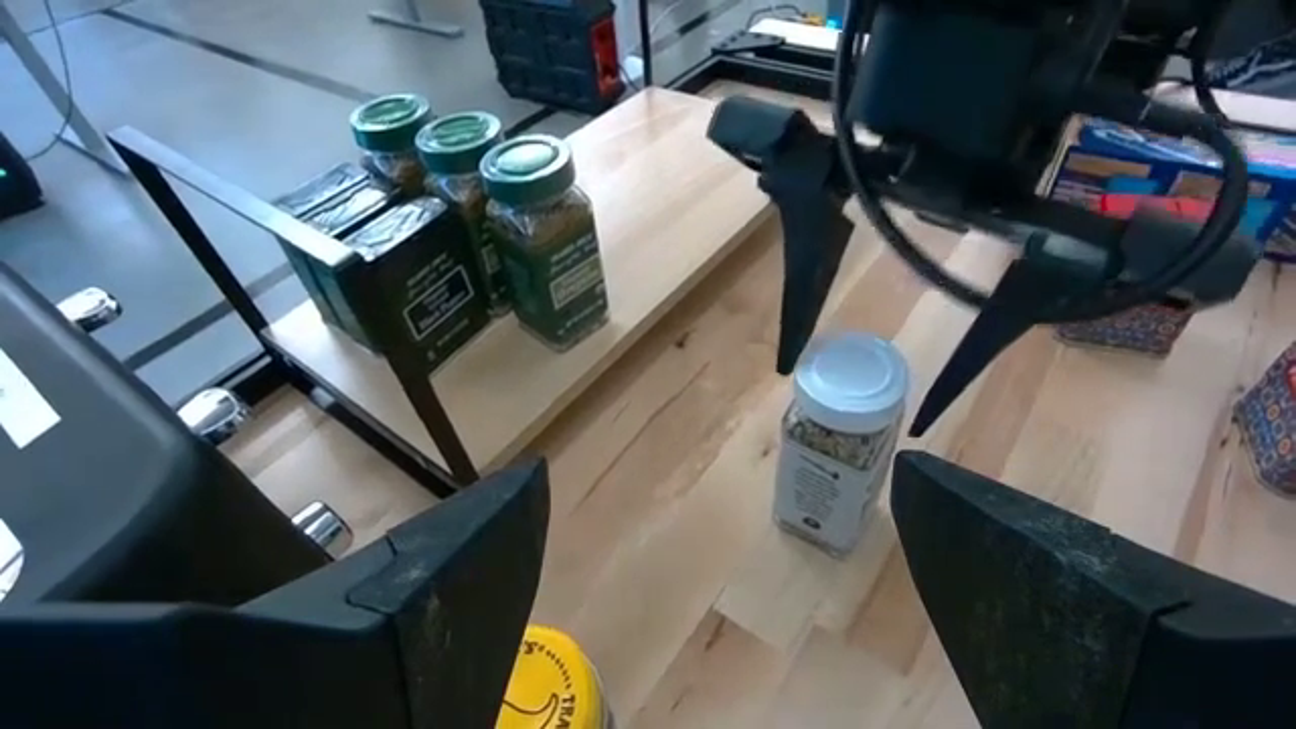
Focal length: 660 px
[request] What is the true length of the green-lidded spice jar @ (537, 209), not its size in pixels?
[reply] about 0.114 meters
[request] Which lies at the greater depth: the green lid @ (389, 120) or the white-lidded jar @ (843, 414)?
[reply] the green lid
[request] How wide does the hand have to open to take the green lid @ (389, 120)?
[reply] about 0.042 meters
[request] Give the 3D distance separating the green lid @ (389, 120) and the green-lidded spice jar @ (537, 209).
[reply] about 0.111 meters
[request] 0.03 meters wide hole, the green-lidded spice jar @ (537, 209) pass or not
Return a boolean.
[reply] false
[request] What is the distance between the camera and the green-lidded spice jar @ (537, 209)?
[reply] about 0.316 meters
